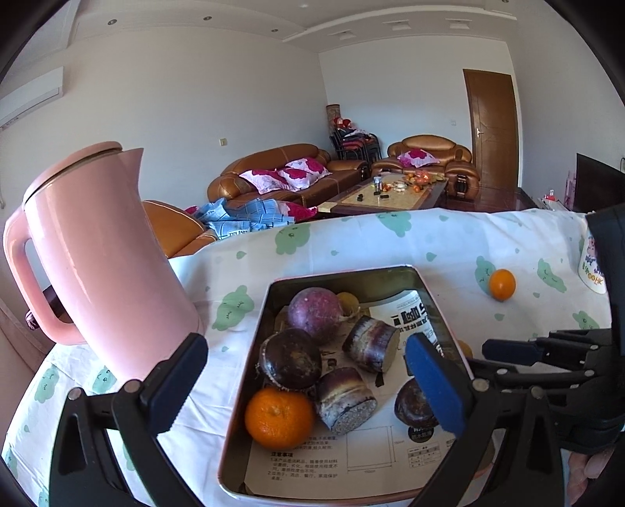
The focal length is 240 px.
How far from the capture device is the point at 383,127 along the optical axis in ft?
11.60

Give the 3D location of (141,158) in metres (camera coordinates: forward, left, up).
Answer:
(0.173, 0.159, 0.105)

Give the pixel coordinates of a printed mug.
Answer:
(592, 265)

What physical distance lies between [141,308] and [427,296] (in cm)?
25.8

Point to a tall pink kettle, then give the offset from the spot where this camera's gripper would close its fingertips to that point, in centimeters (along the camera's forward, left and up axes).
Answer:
[106, 265], offset (1.7, 16.5, 3.6)

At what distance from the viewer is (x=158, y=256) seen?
20.5 centimetres

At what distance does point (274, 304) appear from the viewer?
0.24 meters

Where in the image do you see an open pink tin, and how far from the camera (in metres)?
(344,277), 0.238 metres

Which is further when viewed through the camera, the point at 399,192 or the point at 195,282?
the point at 399,192

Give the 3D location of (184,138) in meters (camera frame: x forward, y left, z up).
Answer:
(2.020, 1.274, 1.353)

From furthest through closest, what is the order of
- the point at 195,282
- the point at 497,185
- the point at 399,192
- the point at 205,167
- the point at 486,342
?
the point at 497,185
the point at 205,167
the point at 399,192
the point at 195,282
the point at 486,342

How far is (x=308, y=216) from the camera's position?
5.139ft

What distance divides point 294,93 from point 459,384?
13.657ft

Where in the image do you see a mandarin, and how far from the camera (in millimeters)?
[279,415], 125 millimeters

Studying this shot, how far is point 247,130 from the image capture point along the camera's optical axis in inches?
103.89

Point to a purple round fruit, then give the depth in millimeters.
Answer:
(315, 314), 197 millimeters

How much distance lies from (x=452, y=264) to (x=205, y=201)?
2.61m

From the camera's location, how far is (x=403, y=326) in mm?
212

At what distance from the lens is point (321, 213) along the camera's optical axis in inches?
63.19

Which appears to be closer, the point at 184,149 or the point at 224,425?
the point at 224,425

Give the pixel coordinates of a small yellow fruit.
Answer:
(348, 302)

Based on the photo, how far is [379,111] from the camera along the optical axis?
3.41m

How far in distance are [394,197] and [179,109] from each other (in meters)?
2.31
